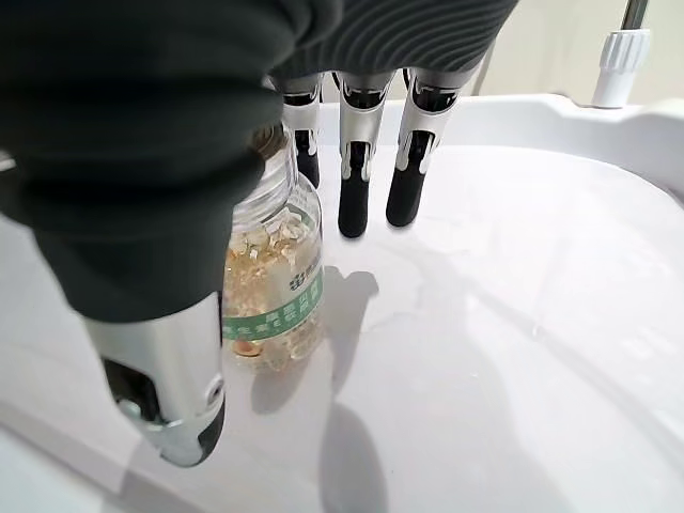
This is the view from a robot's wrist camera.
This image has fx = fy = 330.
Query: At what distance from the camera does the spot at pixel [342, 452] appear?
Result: 11.5 cm
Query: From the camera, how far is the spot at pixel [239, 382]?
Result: 14.1 cm
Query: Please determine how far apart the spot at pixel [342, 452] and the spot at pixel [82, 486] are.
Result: 9.4 cm
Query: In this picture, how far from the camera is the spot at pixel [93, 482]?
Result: 11.8 cm
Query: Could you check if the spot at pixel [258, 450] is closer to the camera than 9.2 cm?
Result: nope
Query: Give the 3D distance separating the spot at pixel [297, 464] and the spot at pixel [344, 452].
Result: 1.6 cm
